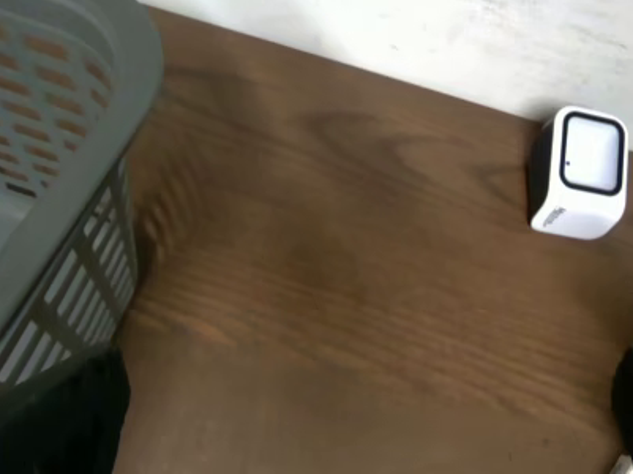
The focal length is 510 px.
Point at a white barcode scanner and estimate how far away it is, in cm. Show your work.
Pixel: (578, 160)
Opposite edges: (574, 237), (581, 107)
Size in pixels = sqrt((581 - 574)^2 + (237 - 107)^2) = 130 px
True size ≈ 14.0 cm
Depth = focal length * true size / size in pixels = 510 * 14.0 / 130 = 54.9 cm
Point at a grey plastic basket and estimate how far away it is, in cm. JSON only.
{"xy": [10, 57], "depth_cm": 32.5}
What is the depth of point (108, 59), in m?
0.278
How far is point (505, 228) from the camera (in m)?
0.563
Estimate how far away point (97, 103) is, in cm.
32.7
